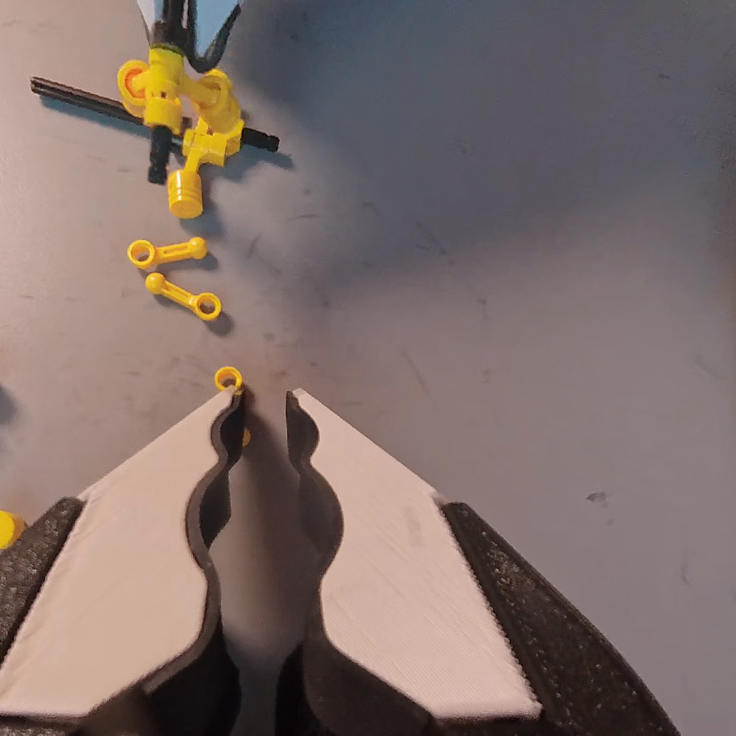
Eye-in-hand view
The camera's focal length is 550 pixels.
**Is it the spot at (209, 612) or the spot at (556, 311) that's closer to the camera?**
The spot at (209, 612).

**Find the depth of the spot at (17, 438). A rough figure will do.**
13 centimetres.

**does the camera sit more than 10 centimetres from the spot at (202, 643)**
No.

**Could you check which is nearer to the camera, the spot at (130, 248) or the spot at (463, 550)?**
The spot at (463, 550).

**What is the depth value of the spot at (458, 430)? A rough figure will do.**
17 centimetres.

